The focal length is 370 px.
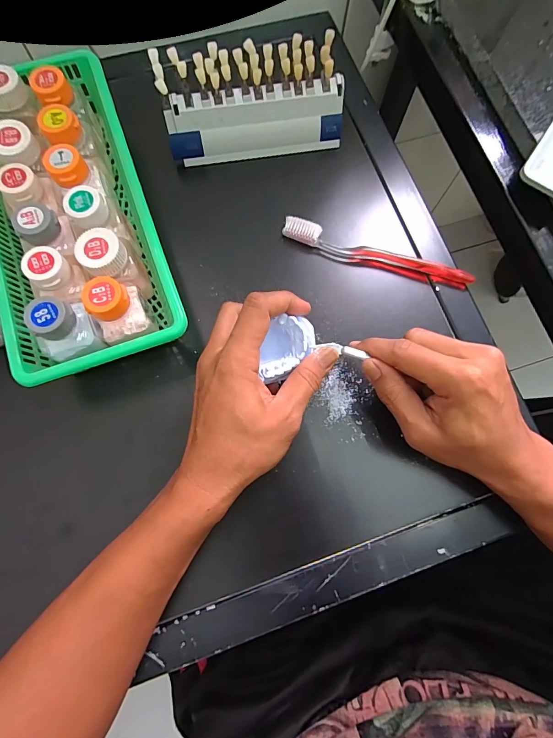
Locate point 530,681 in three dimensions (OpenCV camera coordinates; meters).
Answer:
(0.261, 0.320, 0.377)

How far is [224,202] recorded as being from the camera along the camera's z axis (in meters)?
0.430

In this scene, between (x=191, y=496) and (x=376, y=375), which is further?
(x=376, y=375)

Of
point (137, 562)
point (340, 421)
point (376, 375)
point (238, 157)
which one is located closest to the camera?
point (137, 562)

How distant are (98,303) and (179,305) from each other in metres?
0.058

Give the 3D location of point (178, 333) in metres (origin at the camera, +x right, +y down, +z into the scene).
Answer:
(-0.077, -0.028, 0.290)

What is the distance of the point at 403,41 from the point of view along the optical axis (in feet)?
1.390

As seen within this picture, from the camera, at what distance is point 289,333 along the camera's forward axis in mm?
290

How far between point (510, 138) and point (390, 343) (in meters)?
0.252

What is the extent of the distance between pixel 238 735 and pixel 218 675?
54 mm

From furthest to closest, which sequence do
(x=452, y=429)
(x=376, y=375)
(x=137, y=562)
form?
(x=376, y=375), (x=452, y=429), (x=137, y=562)

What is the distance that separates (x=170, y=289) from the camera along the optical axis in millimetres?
293

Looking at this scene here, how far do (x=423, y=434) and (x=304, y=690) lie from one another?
308 mm

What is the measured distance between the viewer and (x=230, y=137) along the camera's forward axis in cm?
37.4

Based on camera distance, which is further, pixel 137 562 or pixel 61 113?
pixel 61 113

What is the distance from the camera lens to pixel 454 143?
0.375 meters

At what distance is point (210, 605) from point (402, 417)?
0.211 m

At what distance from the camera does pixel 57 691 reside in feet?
0.694

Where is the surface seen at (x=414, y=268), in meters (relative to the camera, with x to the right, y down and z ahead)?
(0.139, -0.101, 0.369)

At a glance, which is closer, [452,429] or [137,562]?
[137,562]

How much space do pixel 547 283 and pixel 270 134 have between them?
0.985ft

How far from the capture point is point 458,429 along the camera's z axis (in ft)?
0.842

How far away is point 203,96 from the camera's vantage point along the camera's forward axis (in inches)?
13.60
